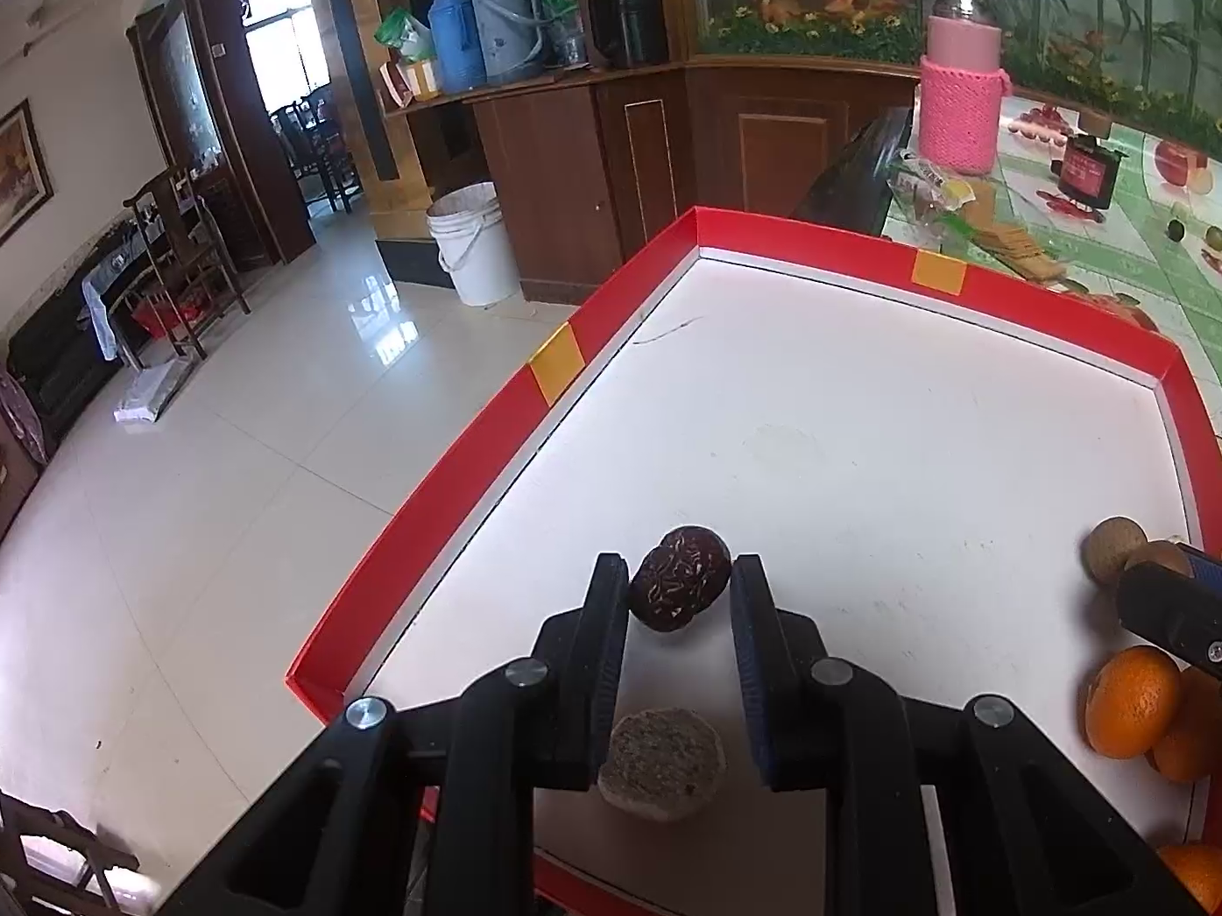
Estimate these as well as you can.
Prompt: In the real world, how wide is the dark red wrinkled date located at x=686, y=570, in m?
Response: 0.02

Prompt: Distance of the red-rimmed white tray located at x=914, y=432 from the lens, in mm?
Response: 180

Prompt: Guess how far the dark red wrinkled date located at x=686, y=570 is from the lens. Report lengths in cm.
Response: 12

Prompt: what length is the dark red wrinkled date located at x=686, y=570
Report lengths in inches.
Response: 1

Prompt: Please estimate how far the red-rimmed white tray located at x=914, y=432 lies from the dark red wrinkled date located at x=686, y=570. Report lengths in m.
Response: 0.11

